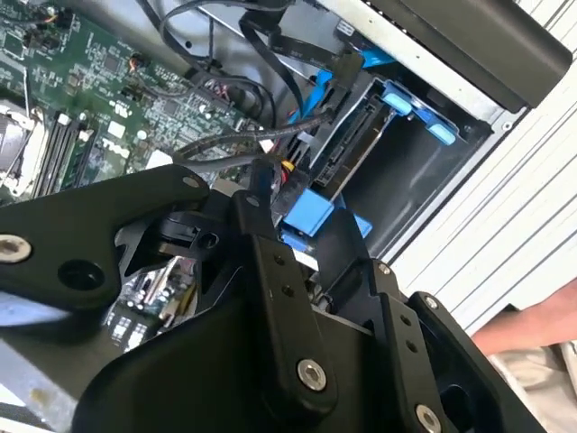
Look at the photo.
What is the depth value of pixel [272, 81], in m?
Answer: 0.327 m.
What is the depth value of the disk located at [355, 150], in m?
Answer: 0.210 m.
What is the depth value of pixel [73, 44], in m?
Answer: 0.303 m.
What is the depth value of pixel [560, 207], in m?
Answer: 0.389 m.
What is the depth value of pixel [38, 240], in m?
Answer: 0.067 m.
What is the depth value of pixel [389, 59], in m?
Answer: 0.176 m.
